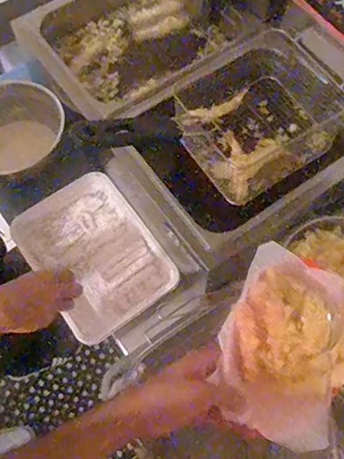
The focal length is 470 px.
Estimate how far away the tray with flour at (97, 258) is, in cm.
79.0
